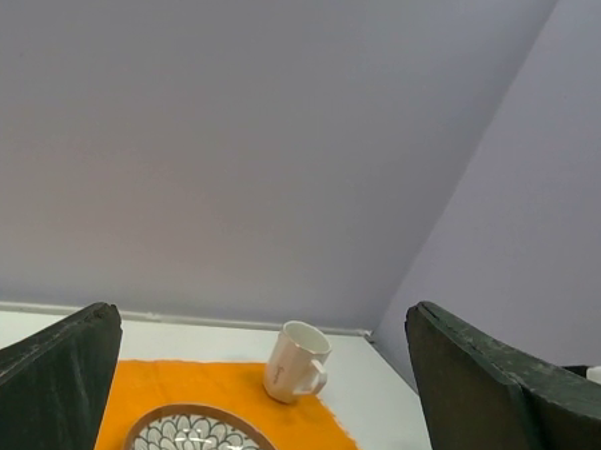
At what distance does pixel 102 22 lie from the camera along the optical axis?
659mm

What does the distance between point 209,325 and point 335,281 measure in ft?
0.958

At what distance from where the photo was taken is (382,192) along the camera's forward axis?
1.035 meters

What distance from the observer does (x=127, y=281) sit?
33.61 inches

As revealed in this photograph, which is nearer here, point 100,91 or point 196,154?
point 100,91

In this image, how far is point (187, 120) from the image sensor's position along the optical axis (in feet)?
2.538

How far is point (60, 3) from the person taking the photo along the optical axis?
62.7 centimetres

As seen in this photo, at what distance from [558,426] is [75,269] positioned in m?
0.827

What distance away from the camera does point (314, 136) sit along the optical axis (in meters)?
0.895

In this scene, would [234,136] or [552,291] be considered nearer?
[234,136]

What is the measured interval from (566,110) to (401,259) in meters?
0.432

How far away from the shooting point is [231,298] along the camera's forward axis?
0.979 m

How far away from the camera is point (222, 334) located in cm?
93.3

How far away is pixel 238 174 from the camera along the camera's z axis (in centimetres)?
85.9

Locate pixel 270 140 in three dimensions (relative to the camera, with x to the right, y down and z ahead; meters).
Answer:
(-0.049, -0.136, 0.858)

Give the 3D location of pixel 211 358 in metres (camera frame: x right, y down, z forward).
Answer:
(-0.147, 0.221, 0.850)

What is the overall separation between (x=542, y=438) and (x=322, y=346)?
30.10 inches

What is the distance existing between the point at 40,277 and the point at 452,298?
77.9 cm

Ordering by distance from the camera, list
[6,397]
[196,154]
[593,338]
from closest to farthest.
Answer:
[6,397], [196,154], [593,338]

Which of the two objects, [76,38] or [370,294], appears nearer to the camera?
[76,38]

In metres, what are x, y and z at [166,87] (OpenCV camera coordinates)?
(-0.188, -0.192, 0.736)

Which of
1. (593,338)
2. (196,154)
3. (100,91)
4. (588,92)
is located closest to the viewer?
(100,91)

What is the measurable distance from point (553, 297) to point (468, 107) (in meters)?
0.388
